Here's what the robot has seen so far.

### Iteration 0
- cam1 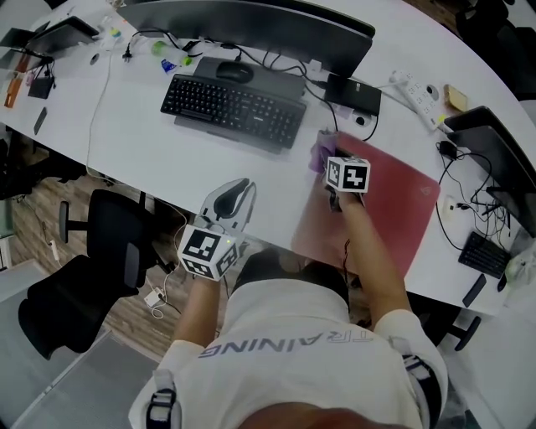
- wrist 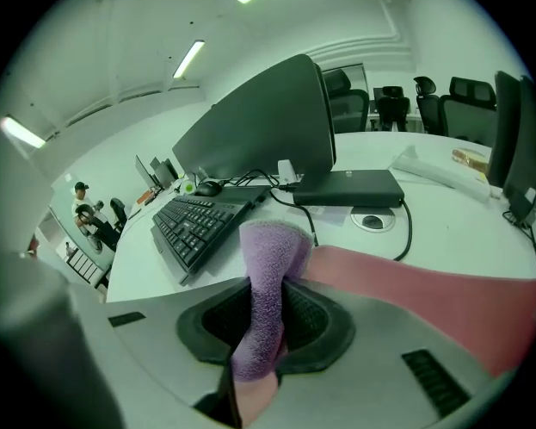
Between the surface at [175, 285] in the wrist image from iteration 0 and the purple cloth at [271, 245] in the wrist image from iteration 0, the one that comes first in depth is the purple cloth at [271, 245] in the wrist image from iteration 0.
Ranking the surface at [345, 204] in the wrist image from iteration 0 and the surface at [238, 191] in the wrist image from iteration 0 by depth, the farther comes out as the surface at [238, 191] in the wrist image from iteration 0.

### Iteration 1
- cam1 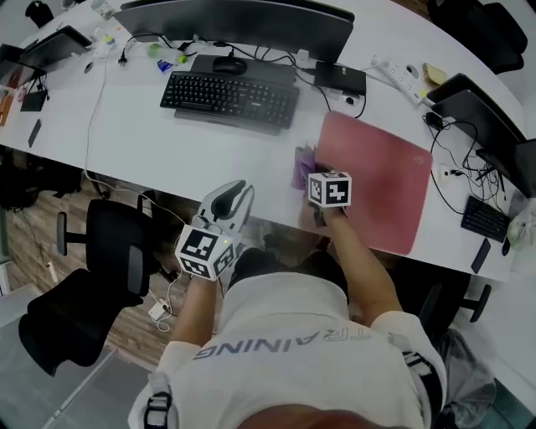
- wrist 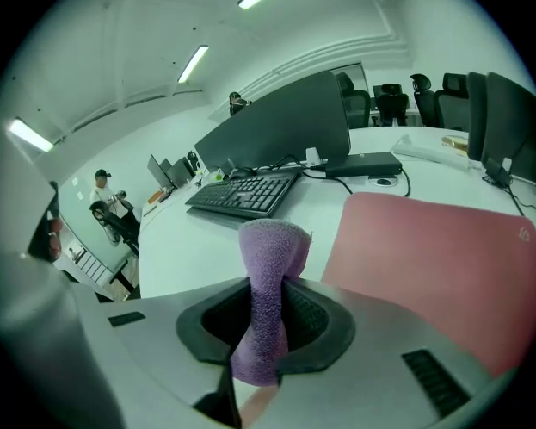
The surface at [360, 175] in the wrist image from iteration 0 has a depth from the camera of 202 mm.
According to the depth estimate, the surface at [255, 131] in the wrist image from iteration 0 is 284 mm from the camera.
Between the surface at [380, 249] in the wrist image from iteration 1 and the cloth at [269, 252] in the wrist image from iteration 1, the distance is 140 mm.
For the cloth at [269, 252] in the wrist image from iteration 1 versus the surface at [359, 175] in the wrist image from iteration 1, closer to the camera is the cloth at [269, 252] in the wrist image from iteration 1.
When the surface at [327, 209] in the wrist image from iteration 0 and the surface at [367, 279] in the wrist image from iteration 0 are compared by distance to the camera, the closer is the surface at [367, 279] in the wrist image from iteration 0.
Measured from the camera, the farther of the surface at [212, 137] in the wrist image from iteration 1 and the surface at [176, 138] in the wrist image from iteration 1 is the surface at [176, 138] in the wrist image from iteration 1.
